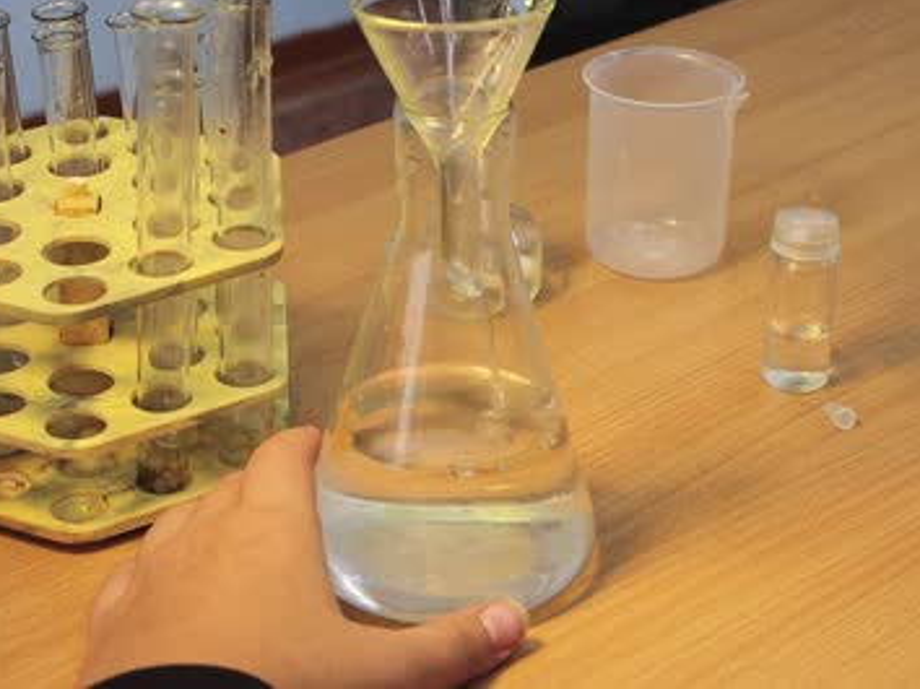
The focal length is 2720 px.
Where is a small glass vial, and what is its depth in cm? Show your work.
Pixel: (801, 300)
Opposite edges: (793, 391), (809, 206)
Size in the image = sqrt((809 - 793)^2 + (391 - 206)^2) = 186 px
Physical size: about 7.3 cm
Distance from the camera = focal length * physical size / size in the image = 2720 * 7.3 / 186 = 106.8 cm
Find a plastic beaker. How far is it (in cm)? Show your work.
Pixel: (658, 159)
Opposite edges: (651, 276), (666, 48)
Size in the image = sqrt((666 - 651)^2 + (276 - 48)^2) = 228 px
Physical size: about 9.7 cm
Distance from the camera = focal length * physical size / size in the image = 2720 * 9.7 / 228 = 115.7 cm
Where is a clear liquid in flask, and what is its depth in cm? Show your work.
Pixel: (450, 495)
Opposite edges: (320, 495), (588, 495)
Size in the image = 588 - 320 = 268 px
Physical size: about 9.2 cm
Distance from the camera = focal length * physical size / size in the image = 2720 * 9.2 / 268 = 93.4 cm
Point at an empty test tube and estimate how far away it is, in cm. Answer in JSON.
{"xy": [167, 196], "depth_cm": 100.1}
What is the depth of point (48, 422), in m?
0.978
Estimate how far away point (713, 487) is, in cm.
100.6
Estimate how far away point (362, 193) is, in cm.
120.4
